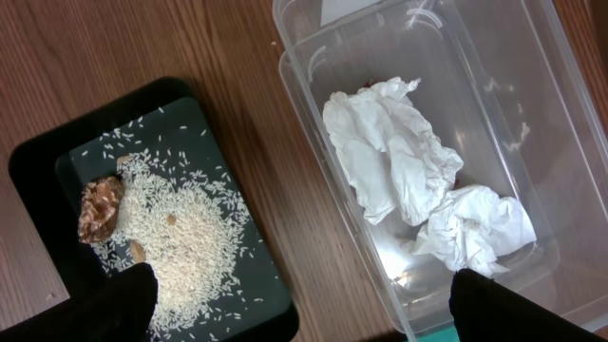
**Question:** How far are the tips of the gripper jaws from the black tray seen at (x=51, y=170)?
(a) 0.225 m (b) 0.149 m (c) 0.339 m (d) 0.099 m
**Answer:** c

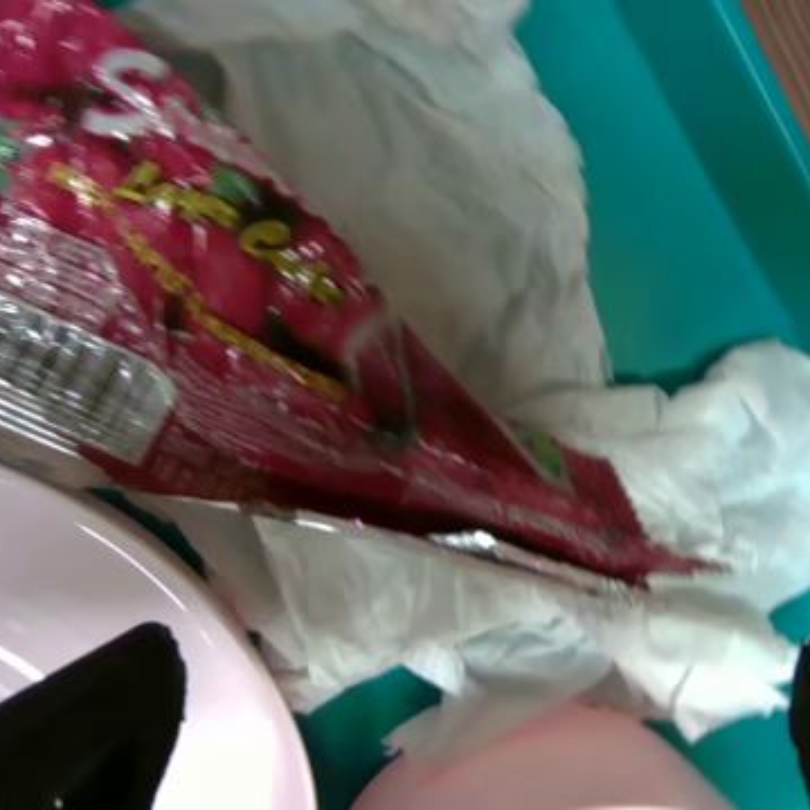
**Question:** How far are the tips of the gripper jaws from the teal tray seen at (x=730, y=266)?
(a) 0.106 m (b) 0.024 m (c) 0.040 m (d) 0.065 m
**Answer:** a

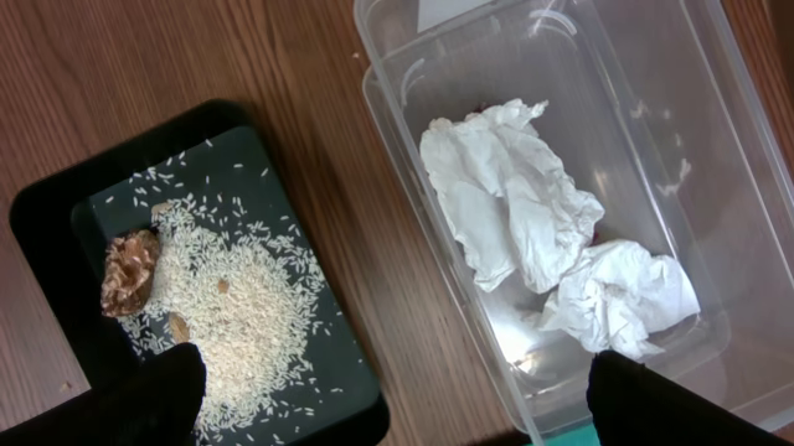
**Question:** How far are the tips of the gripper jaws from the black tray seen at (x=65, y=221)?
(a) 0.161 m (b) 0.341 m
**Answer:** b

